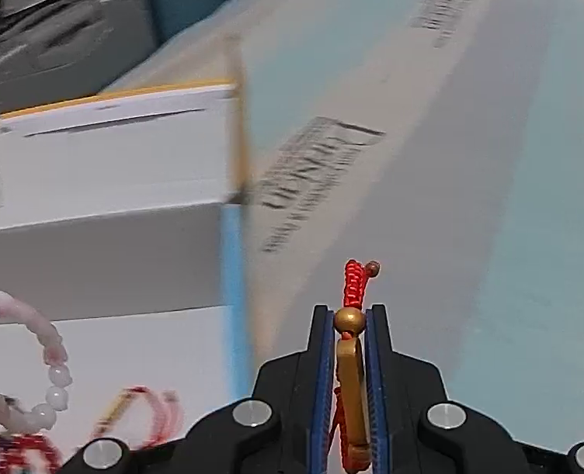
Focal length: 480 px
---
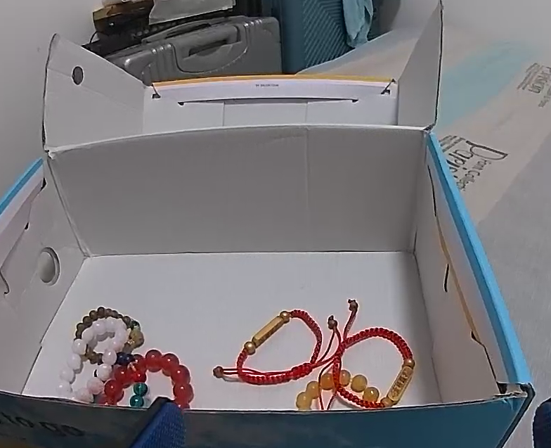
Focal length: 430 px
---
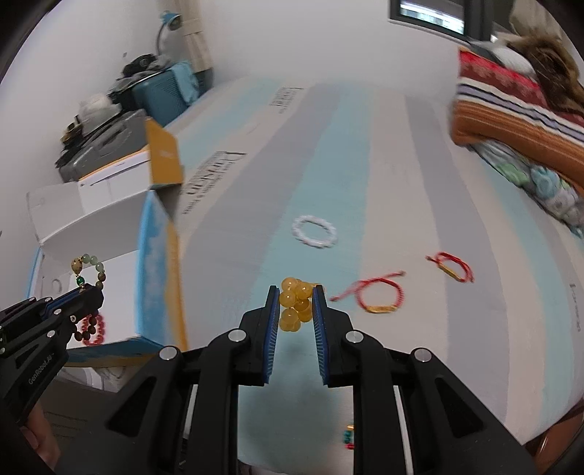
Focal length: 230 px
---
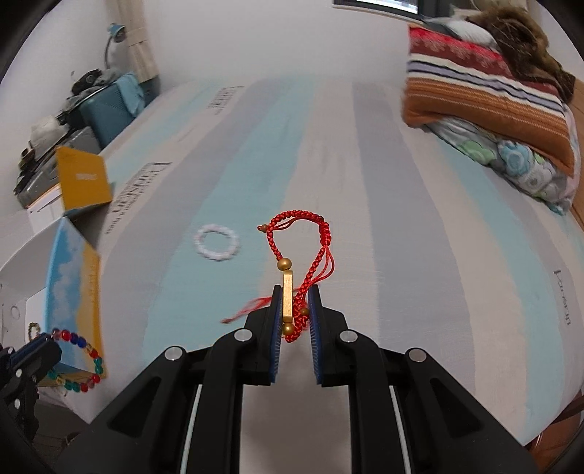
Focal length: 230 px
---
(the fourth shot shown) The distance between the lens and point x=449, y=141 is 588 mm.
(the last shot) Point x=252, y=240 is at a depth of 332 mm.
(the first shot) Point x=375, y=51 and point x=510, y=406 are 668 mm apart.
